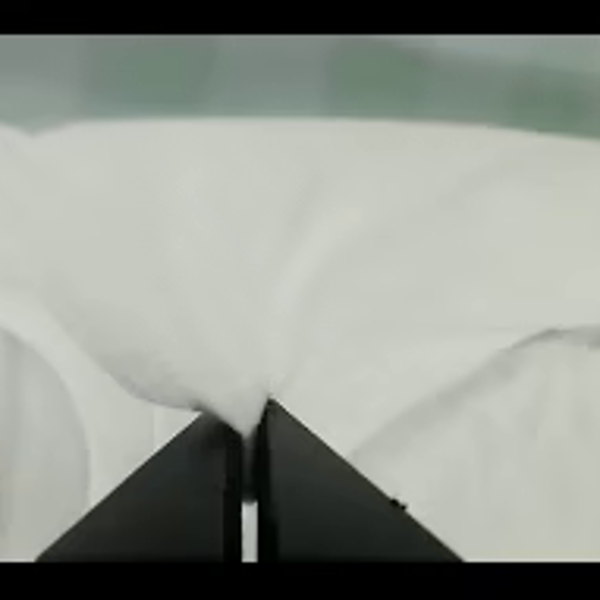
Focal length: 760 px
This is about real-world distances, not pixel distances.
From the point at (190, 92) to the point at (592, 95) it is 16 centimetres.
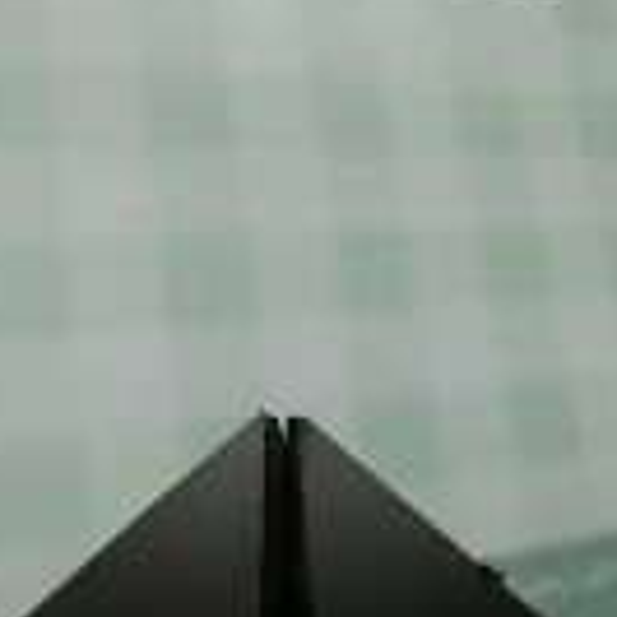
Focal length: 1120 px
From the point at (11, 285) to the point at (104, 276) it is 4 centimetres.
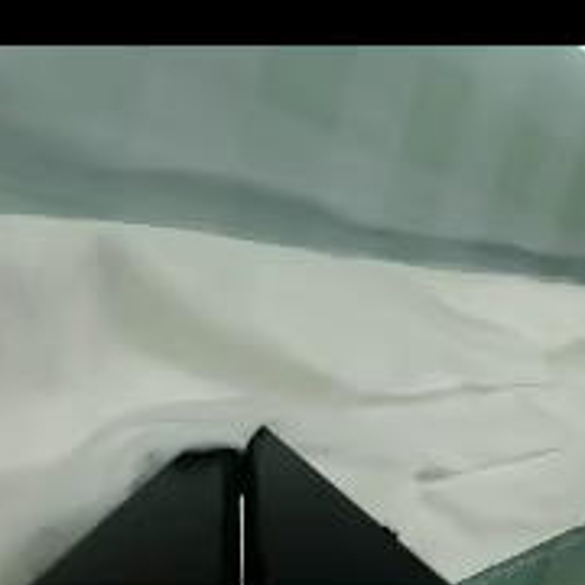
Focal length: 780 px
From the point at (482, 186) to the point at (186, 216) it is 16 centimetres.
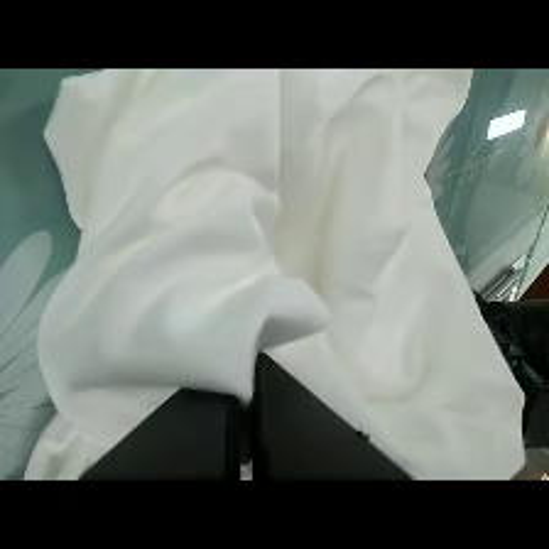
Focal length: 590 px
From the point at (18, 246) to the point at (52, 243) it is 1 centimetre.
